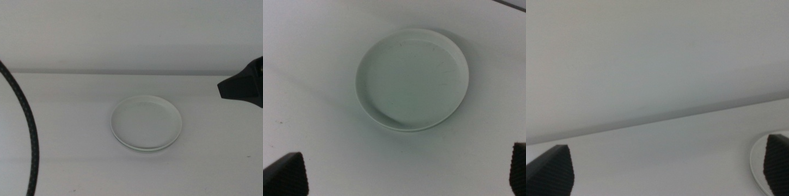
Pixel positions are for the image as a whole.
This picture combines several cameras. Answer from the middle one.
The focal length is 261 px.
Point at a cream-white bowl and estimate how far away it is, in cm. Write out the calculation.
Pixel: (411, 78)
Edge pixels: (361, 105), (463, 55)
Size in pixels = sqrt((463 - 361)^2 + (105 - 55)^2) = 114 px
True size ≈ 18.8 cm
Depth = focal length * true size / size in pixels = 261 * 18.8 / 114 = 43.0 cm
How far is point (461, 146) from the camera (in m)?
0.393
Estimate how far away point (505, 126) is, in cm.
39.6
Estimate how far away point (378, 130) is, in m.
0.419
